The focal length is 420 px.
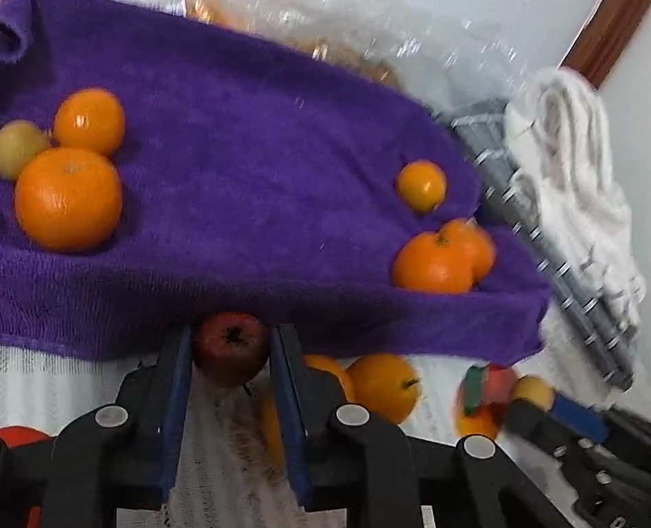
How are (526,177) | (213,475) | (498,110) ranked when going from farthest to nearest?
(498,110) > (526,177) > (213,475)

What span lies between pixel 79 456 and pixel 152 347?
73mm

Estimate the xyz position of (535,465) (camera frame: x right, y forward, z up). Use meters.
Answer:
(0.132, 0.210, -0.120)

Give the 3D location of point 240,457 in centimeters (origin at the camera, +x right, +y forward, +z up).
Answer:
(-2.6, 13.1, -6.6)

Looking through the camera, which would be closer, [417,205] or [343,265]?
[343,265]

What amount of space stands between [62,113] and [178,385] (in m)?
0.126

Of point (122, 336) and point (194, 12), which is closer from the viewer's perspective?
point (122, 336)

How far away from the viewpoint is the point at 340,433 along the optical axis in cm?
7.5

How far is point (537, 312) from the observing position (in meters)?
0.240

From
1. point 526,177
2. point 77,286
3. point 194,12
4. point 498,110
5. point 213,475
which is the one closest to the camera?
point 77,286

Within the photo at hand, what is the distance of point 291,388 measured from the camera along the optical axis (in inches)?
3.52

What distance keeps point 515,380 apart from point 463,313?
89 mm

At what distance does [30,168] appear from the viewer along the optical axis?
0.113 meters

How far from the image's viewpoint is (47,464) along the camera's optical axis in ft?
0.193

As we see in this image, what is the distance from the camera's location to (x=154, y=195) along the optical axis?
0.557 ft

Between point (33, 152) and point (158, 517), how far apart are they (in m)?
0.135

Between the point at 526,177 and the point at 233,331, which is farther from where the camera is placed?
the point at 526,177

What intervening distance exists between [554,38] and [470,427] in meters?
0.616

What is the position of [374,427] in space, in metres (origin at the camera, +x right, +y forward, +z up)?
(0.010, 0.077, -0.031)

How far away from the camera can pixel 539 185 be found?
1.163ft

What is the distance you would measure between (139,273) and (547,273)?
36.1 cm

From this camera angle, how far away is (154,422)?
0.071 metres

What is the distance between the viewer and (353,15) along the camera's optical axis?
31.5 cm
